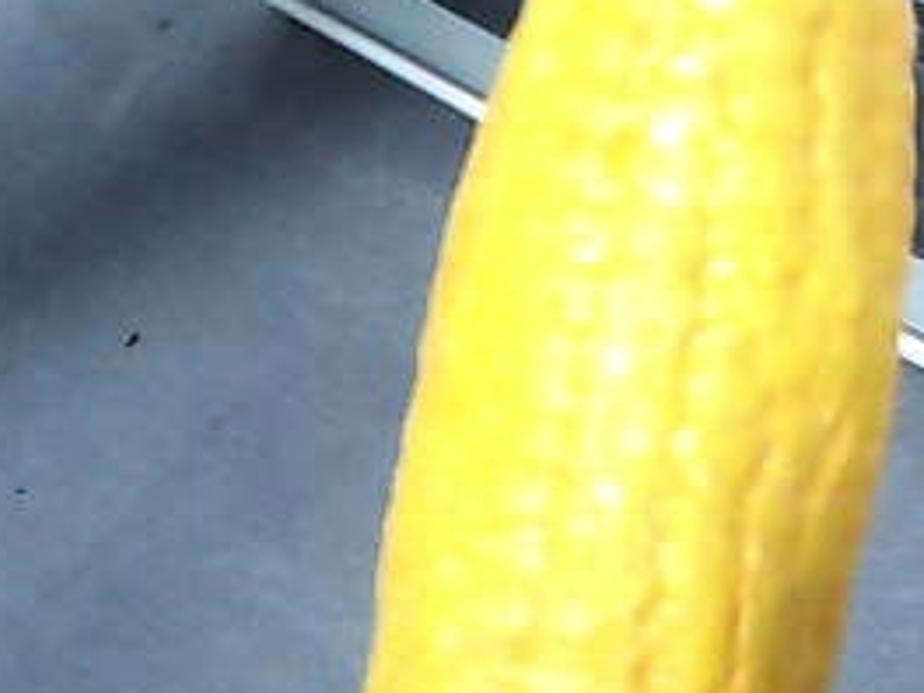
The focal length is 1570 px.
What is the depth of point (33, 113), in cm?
53.6
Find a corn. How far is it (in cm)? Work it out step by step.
Location: (645, 509)
Endpoints: (386, 528), (844, 611)
Apparent span = sqrt((844 - 386)^2 + (611 - 528)^2) = 465 px
Physical span: about 3.5 cm
Distance = focal length * physical span / apparent span = 1570 * 3.5 / 465 = 11.8 cm
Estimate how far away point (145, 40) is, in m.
0.544
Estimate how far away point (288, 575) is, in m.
0.456
